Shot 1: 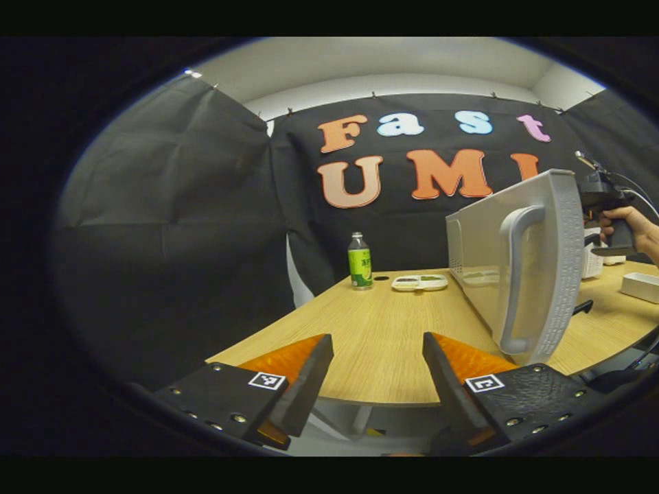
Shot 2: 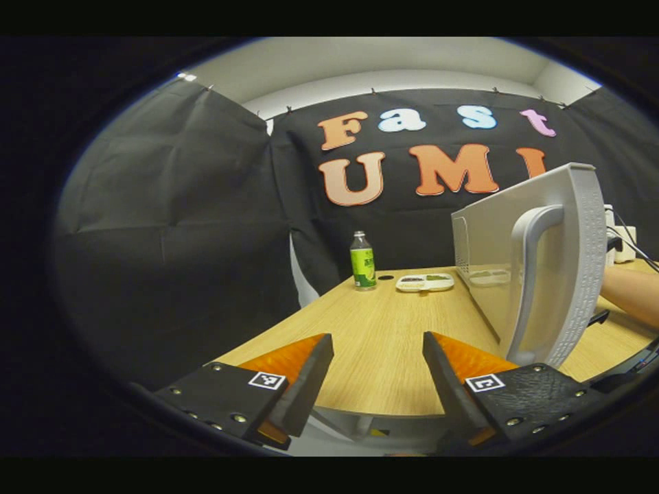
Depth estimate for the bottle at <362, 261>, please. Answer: 59.1 centimeters
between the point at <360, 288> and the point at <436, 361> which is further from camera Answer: The point at <360, 288>
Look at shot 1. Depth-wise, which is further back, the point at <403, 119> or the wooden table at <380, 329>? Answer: The point at <403, 119>
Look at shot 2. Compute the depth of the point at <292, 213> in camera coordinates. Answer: 107.5 centimeters
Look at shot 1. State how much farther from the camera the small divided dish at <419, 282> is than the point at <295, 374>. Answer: 50.7 centimeters
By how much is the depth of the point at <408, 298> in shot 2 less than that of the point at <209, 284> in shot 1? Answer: 21.8 centimeters
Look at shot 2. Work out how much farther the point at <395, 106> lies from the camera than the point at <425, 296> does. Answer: 38.1 centimeters
